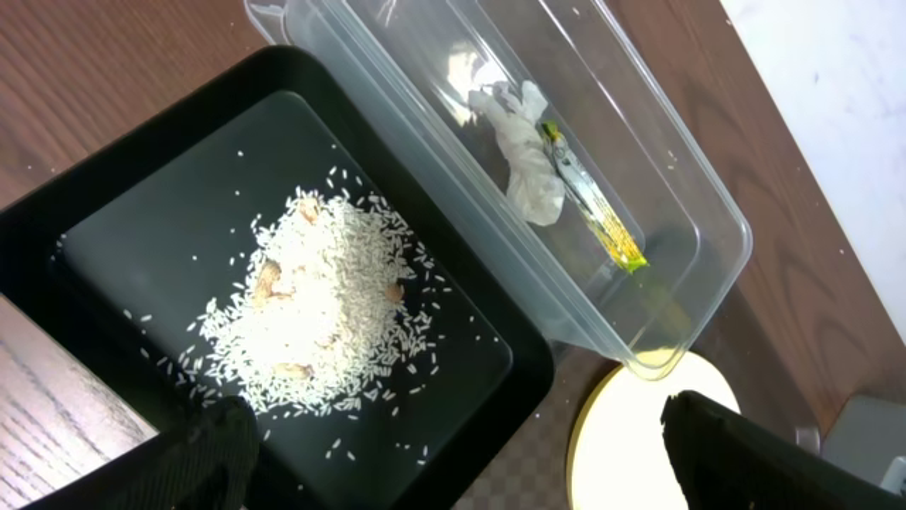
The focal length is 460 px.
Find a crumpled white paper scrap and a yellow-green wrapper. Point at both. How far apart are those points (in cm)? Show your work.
Crumpled white paper scrap: pixel (527, 142), depth ≈ 31.4 cm
Yellow-green wrapper: pixel (602, 225), depth ≈ 33.4 cm
Gap in the image plane ≈ 8.0 cm
Depth gap = 33.4 − 31.4 = 2.0 cm
Straight-line distance = √(gap in the image plane² + depth gap²) = √(8.0² + 2.0²) = 8.2 cm
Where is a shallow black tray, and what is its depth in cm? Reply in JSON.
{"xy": [128, 199], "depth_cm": 25.4}
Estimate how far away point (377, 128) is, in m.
0.268
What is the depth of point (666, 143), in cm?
29.3
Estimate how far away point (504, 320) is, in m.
0.325
